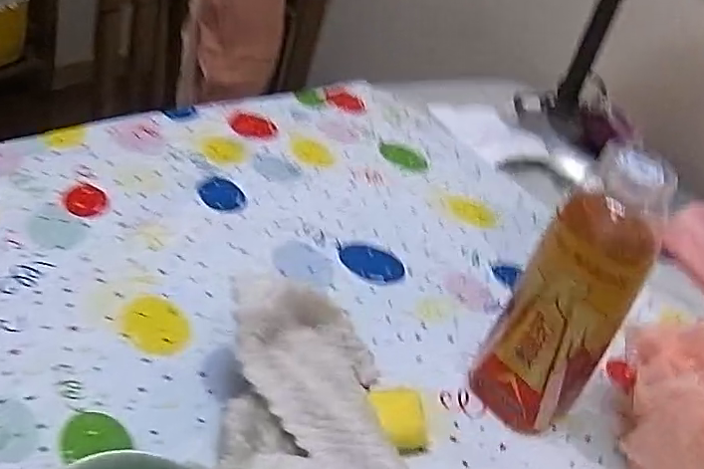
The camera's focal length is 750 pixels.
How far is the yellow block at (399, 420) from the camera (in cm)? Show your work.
True size ≈ 3.9 cm
Edge pixels: (393, 388), (407, 454)
Size in the image = √((407 - 393)² + (454 - 388)²) = 67 px
Distance from the camera = focal length × true size / size in the image = 750 × 3.9 / 67 = 43.7 cm
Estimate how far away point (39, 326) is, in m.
0.425
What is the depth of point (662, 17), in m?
0.818
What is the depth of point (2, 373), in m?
0.390
